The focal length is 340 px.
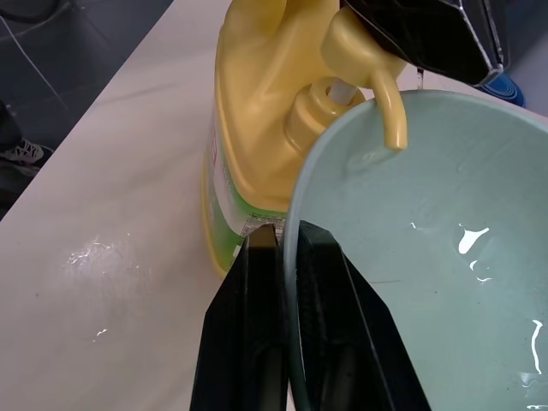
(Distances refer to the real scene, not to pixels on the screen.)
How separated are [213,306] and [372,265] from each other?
8.4cm

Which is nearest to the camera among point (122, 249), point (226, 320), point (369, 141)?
point (226, 320)

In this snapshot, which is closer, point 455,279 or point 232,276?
point 232,276

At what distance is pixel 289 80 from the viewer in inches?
6.35

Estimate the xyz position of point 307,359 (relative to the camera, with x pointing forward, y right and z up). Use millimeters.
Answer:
(66, 7, -30)

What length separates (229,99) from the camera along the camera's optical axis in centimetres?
18.4

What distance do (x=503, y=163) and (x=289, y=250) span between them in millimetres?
98

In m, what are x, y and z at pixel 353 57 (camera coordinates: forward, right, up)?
(0.101, 0.025, 0.044)

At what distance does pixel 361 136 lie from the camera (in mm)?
107

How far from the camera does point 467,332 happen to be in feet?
0.44

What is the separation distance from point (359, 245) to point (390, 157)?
3.5 cm

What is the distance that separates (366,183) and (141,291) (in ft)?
0.69

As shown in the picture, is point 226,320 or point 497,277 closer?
point 226,320

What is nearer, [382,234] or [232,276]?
[232,276]

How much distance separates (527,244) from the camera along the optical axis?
135mm

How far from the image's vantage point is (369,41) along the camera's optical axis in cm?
9.6

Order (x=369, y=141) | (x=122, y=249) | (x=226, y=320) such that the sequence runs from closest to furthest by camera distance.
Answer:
1. (x=226, y=320)
2. (x=369, y=141)
3. (x=122, y=249)

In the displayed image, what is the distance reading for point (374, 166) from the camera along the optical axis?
0.12m

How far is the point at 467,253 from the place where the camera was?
13.9 centimetres

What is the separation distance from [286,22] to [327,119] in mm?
72

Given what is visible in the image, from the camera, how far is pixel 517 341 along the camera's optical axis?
0.13 metres

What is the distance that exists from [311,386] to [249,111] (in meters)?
0.13

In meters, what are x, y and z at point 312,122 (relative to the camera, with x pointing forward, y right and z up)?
(0.131, 0.016, 0.032)
